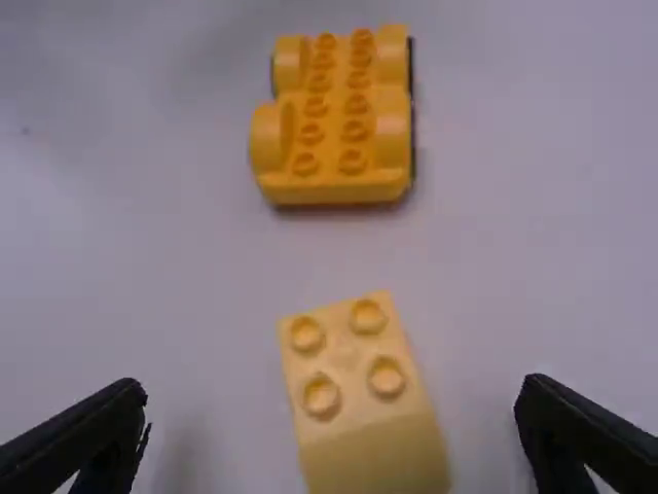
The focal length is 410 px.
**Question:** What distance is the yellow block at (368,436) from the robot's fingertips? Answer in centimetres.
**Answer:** Measured at the fingertips, my distance to the yellow block at (368,436) is 1.1 cm.

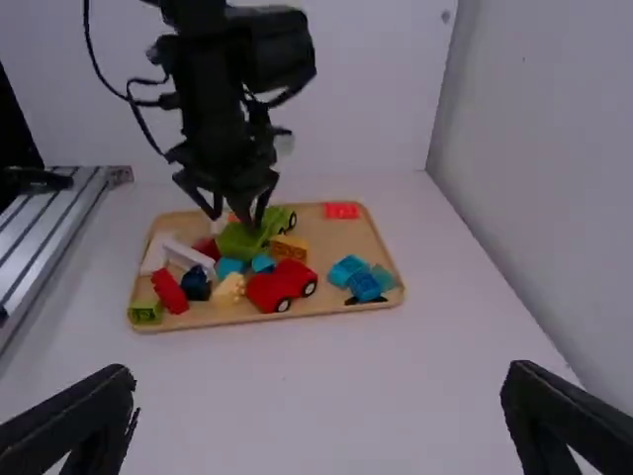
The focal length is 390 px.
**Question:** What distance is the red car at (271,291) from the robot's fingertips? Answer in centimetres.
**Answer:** Measured at the fingertips, my distance to the red car at (271,291) is 42.6 cm.

